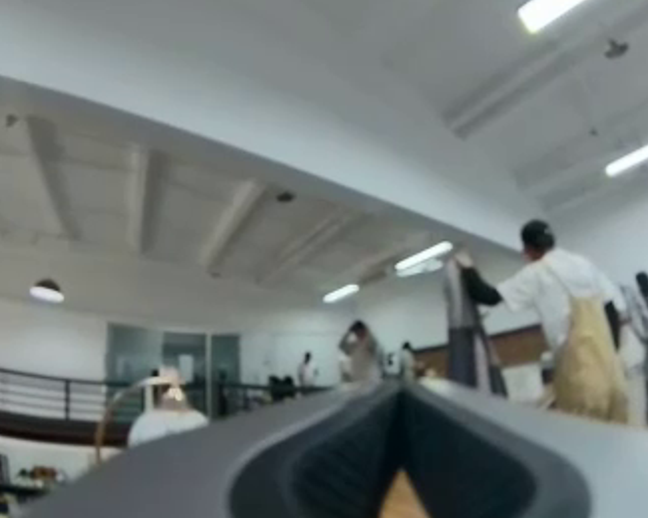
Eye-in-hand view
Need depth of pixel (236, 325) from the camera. 6.40 m
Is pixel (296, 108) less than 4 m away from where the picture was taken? Yes
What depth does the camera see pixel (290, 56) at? 1.73 m
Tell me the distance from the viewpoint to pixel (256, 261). 6.12 m
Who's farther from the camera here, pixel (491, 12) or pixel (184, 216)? Pixel (184, 216)
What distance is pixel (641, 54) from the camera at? 1.50 m
